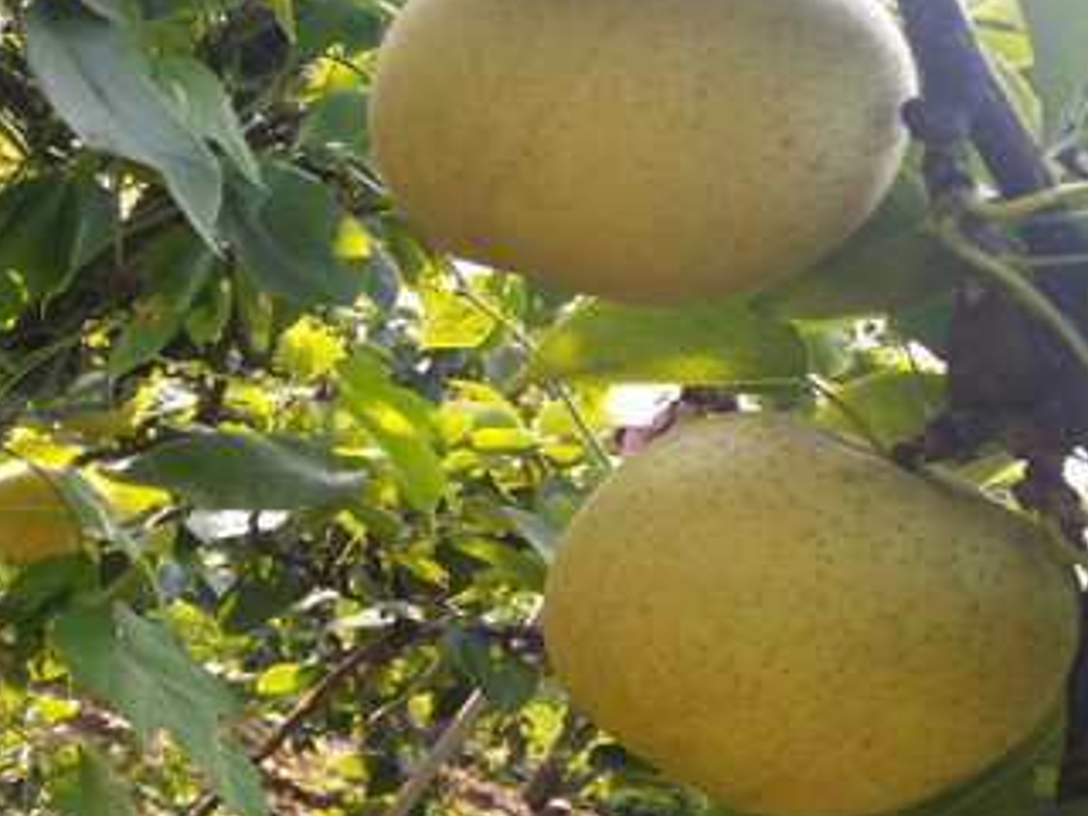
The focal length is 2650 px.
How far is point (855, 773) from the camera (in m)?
0.432
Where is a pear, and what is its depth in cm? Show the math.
Position in the image: (640, 103)
Opposite edges: (375, 96), (899, 117)
Apparent size = sqrt((899 - 375)^2 + (117 - 96)^2) = 524 px
Actual size ≈ 8.5 cm
Distance from the camera = focal length * actual size / apparent size = 2650 * 8.5 / 524 = 43.0 cm
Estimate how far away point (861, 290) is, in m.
0.468
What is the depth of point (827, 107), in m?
0.428
